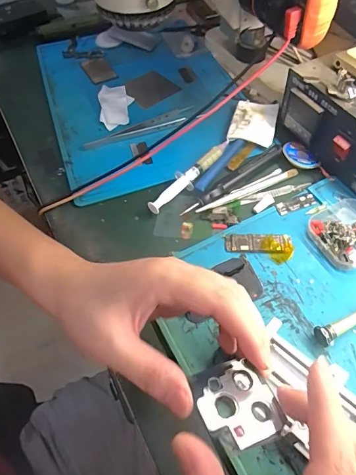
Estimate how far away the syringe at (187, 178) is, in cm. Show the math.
Edges: (150, 210), (227, 143)
Real span ≈ 11.4 cm
Apparent span = √((227 − 150)² + (210 − 143)²) = 102 px
Focal length ≈ 370 px
Distance = focal length × real span ÷ apparent span = 370 × 11.4 ÷ 102 = 41.4 cm
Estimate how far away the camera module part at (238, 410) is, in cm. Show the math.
Edges: (218, 364), (256, 445)
Real span ≈ 5.1 cm
Apparent span = √((256 − 218)² + (445 − 364)²) = 89 px
Distance = focal length × real span ÷ apparent span = 370 × 5.1 ÷ 89 = 21.2 cm
